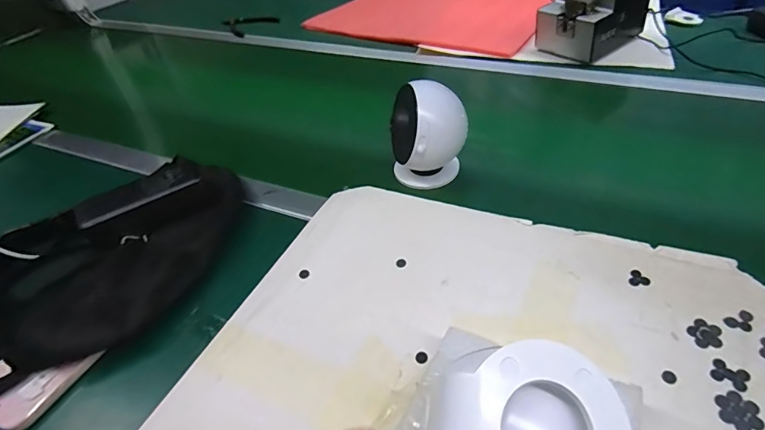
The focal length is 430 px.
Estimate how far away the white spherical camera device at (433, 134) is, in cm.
52.0
